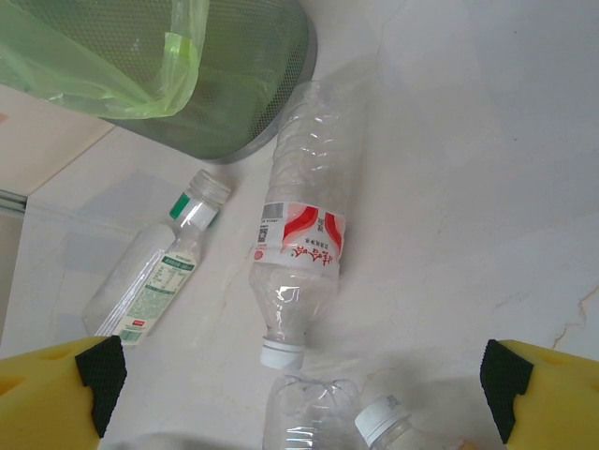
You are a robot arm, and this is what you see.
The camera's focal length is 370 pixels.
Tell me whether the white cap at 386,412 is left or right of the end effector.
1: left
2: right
2: right
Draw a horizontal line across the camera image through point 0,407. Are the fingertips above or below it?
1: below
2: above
2: above
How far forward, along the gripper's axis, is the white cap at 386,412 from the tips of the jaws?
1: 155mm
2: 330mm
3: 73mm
3: 73mm
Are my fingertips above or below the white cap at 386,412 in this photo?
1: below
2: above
2: above
